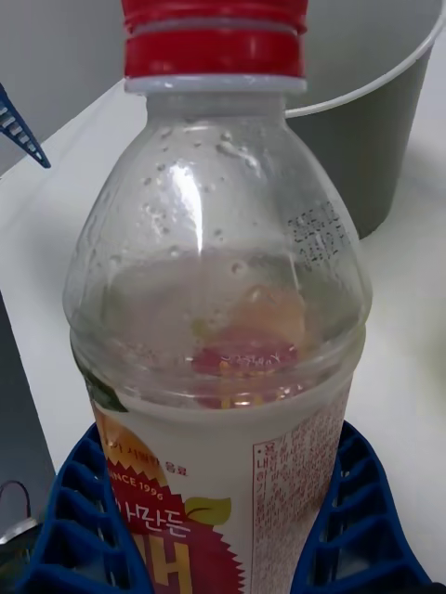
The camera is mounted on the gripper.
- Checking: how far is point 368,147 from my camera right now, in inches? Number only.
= 12
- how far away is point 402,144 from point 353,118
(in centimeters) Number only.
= 11
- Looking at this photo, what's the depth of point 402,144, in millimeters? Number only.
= 348
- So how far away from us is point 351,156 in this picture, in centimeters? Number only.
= 31
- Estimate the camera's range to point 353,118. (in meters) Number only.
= 0.27
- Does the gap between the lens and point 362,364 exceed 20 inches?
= no
